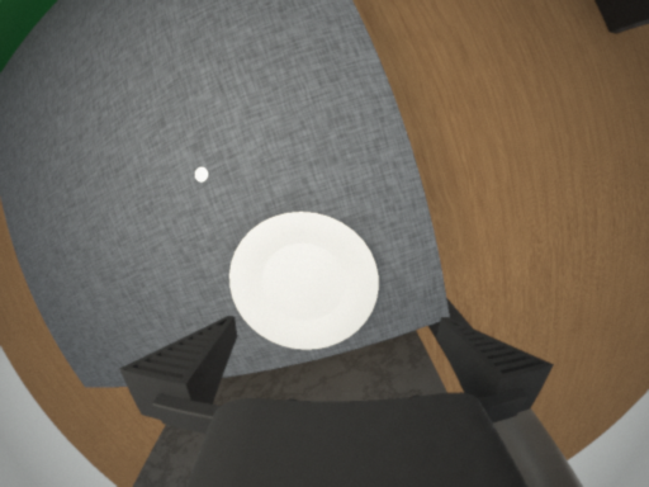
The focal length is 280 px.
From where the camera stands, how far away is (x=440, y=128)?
3.346 ft

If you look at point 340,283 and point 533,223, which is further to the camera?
point 533,223

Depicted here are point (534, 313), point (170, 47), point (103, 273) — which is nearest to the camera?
point (170, 47)

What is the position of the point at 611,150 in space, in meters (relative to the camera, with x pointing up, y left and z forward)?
(0.589, -1.815, 0.978)

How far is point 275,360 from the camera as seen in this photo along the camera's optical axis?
474 millimetres

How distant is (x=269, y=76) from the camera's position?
349mm

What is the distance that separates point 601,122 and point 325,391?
209.1cm

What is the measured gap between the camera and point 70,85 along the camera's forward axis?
33.1 centimetres

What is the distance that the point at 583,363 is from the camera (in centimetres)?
140.0

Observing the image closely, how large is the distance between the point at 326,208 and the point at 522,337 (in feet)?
5.318

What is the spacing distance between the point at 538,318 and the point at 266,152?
1.732 m

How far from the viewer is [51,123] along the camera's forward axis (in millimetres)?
349

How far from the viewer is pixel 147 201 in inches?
15.67

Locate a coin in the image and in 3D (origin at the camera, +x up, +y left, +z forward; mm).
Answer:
(202, 174), at (106, 188, 386)

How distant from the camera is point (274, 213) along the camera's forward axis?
15.87 inches

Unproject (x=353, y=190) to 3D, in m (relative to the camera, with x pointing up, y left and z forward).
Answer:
(0.076, -0.041, 0.393)

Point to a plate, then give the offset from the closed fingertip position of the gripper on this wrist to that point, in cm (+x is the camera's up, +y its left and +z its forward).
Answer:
(303, 280), offset (-1.6, 4.0, 29.8)

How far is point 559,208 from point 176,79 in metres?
1.680

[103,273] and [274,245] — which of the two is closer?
[274,245]
